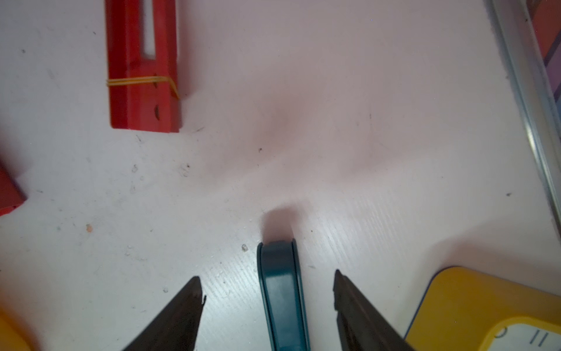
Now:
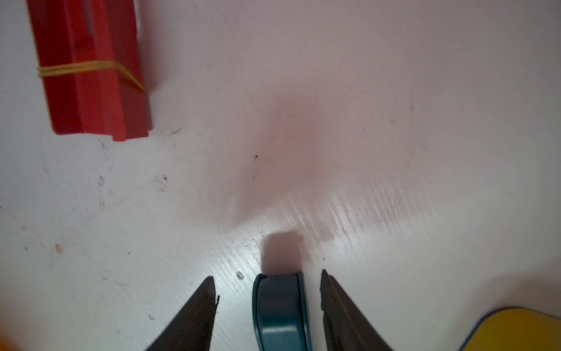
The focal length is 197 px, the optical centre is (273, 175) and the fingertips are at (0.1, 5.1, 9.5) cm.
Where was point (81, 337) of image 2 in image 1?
[97, 314]
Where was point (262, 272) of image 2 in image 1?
[262, 241]
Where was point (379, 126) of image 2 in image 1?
[348, 127]
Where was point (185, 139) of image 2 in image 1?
[206, 135]
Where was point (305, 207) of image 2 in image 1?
[297, 188]
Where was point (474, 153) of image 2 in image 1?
[415, 147]
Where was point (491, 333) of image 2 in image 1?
[441, 288]
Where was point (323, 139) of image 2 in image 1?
[309, 136]
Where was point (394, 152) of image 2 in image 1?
[360, 146]
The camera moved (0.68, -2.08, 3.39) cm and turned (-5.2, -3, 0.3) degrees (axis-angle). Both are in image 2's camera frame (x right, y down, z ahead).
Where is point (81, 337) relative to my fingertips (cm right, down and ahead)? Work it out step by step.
In image 1: (97, 314)
Lens distortion: small
With the camera's turn undone = (97, 314) rotated by (5.2, 3, -0.3) degrees = (124, 285)
Disparity in y = 285 - 337 = -52 px
Pixels from centre = 285 - 175 = 110 px
Depth = (focal length * move down - pixels from centre * move ahead) / disparity = (197 * (-2.08) - 110 * 3.39) / (-52) = (-409.76 - 372.9) / (-52) = -782.66 / (-52) = 15.1 cm
Right of the camera: about -14.8 cm
Down from the camera: about 11.7 cm
Offset = (right, down, depth) - fingertips = (-14.8, 11.7, 15.1) - (0.1, 5.1, 9.5) = (-14.9, 6.6, 5.6) cm
Would the fingertips close on that exact spot? no
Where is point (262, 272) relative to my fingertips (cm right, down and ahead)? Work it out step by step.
In image 1: (262, 241)
Lens distortion: small
With the camera's turn undone = (262, 241) rotated by (5.2, 3, -0.3) degrees = (273, 222)
Disparity in y = 222 - 272 = -50 px
Pixels from centre = 222 - 175 = 47 px
Depth = (focal length * move down - pixels from centre * move ahead) / disparity = (197 * (-2.08) - 47 * 3.39) / (-50) = (-409.76 - 159.33) / (-50) = -569.09 / (-50) = 11.4 cm
Right of the camera: about -0.7 cm
Down from the camera: about 5.3 cm
Offset = (right, down, depth) - fingertips = (-0.7, 5.3, 11.4) - (0.1, 5.1, 9.5) = (-0.8, 0.2, 1.9) cm
Would the fingertips close on that exact spot? no
